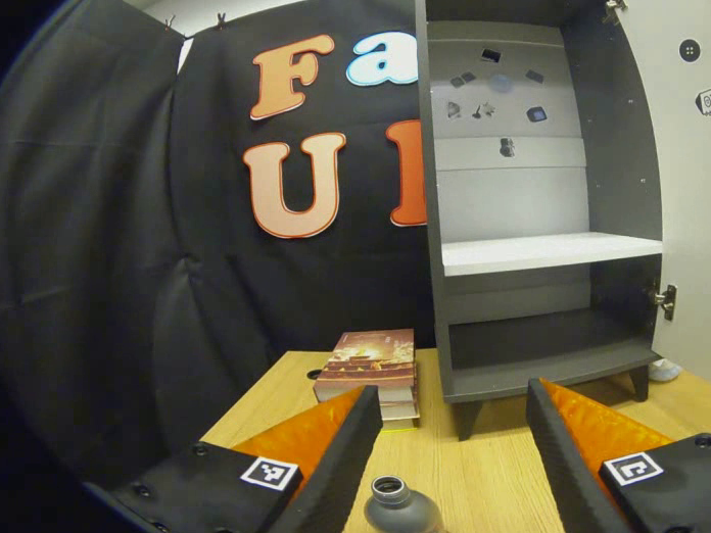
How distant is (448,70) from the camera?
0.599 meters

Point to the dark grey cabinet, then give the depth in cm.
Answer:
(511, 176), 62.2 cm

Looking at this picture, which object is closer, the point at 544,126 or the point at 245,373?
the point at 544,126

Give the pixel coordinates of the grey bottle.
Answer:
(406, 518)

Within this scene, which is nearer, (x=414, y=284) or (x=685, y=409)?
(x=685, y=409)

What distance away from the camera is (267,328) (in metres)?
1.072

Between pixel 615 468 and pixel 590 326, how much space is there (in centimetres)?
59.4

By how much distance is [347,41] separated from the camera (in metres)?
0.827

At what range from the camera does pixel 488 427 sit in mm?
484

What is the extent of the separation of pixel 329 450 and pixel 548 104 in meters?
0.805

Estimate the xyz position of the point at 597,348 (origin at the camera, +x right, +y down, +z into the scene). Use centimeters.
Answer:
(38.2, 16.8, 42.2)

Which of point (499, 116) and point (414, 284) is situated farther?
point (414, 284)

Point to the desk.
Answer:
(501, 492)

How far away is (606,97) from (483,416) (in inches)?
29.51

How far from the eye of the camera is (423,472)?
0.410 meters

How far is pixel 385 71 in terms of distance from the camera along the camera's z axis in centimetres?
82.2

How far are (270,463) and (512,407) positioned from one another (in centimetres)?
58.3

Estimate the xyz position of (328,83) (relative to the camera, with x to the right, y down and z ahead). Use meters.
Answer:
(-0.124, -0.610, 0.856)

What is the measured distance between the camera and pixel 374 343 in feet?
2.309

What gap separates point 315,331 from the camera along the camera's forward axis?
997 mm
